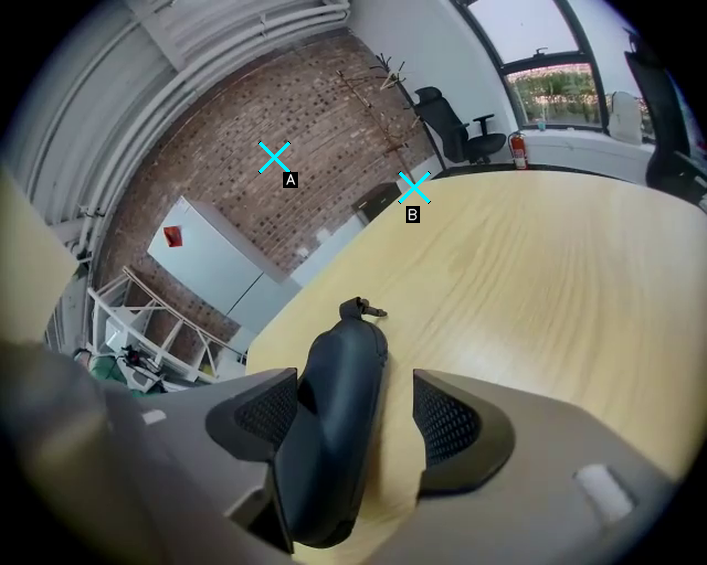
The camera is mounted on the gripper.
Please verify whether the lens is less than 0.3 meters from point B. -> no
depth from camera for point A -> 1.33 meters or so.
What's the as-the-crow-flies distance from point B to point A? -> Close to 1.68 meters.
